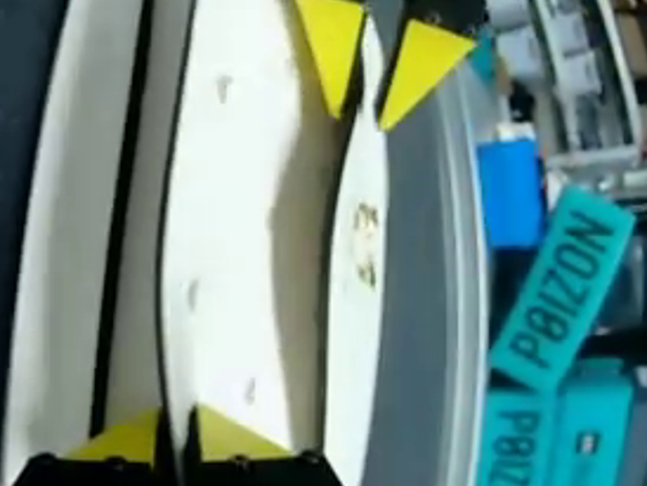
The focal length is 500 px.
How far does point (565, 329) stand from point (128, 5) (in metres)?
0.88

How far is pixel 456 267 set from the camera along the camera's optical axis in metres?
0.89

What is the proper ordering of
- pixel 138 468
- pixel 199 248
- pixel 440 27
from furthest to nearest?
1. pixel 440 27
2. pixel 199 248
3. pixel 138 468

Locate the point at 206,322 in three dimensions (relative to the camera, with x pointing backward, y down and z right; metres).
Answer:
(-0.112, 0.018, -0.026)

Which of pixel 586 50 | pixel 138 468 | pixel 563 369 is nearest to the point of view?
pixel 138 468

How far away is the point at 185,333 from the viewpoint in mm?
100

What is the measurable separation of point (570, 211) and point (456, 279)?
0.792 feet

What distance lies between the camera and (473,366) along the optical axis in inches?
34.83

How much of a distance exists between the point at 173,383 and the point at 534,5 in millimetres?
2883

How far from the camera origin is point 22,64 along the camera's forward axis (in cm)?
11.3

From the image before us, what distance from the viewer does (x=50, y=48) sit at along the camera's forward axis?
122 millimetres

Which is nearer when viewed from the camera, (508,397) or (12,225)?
(12,225)

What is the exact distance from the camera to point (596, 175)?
2.11 m

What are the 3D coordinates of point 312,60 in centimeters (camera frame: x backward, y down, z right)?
(-15.3, -5.8, -0.1)

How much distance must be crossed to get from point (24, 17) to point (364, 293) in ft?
0.45

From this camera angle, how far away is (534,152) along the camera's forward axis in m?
0.85

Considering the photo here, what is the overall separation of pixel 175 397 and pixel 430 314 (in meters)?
0.40

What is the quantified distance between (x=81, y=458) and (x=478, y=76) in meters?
1.20

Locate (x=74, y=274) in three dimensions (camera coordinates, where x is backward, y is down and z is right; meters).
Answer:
(-0.119, 0.009, -0.065)

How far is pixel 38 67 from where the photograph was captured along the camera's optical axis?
11.8 centimetres

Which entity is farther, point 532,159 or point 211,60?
point 532,159

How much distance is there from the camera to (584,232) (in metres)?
0.79

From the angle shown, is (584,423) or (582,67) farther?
(582,67)
